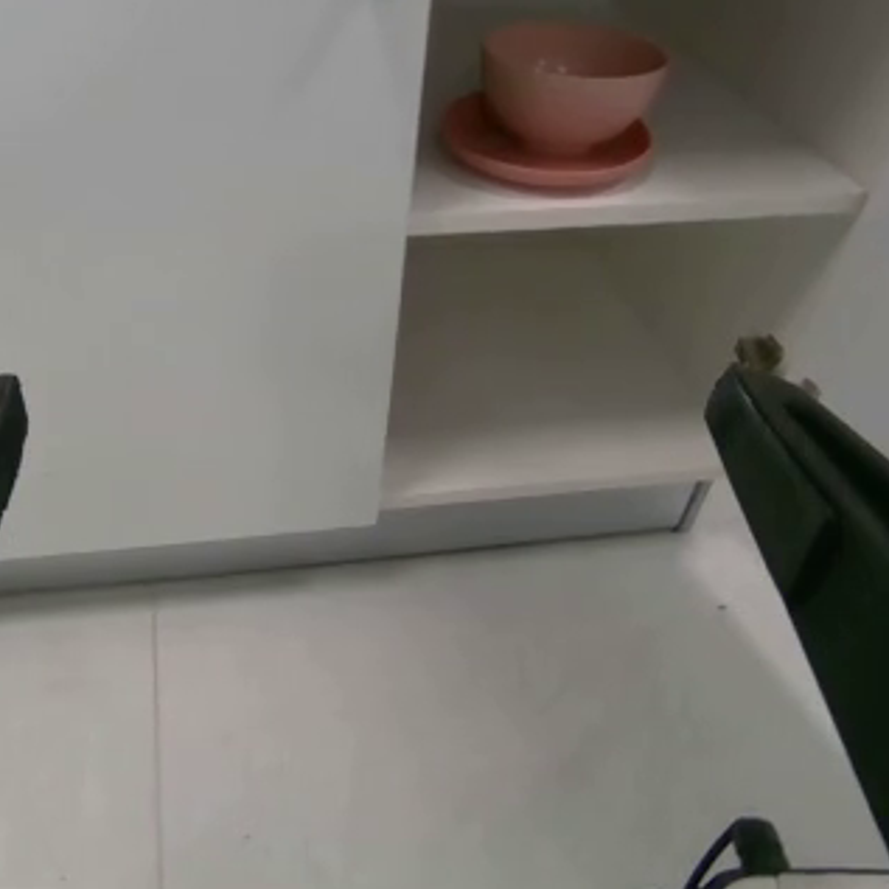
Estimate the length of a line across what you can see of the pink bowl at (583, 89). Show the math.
True size ≈ 13.1 cm
Endpoints: (483, 89), (657, 89)
Apparent size = 657 - 483 = 174 px
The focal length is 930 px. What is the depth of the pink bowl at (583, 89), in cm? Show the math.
Distance = focal length × true size / apparent size = 930 × 13.1 / 174 = 70.0 cm
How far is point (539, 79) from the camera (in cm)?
68.9
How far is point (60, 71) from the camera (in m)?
0.555
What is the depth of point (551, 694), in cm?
84.9
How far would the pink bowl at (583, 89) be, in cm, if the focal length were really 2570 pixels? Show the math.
Distance = focal length × true size / apparent size = 2570 × 13.1 / 174 = 193.5 cm
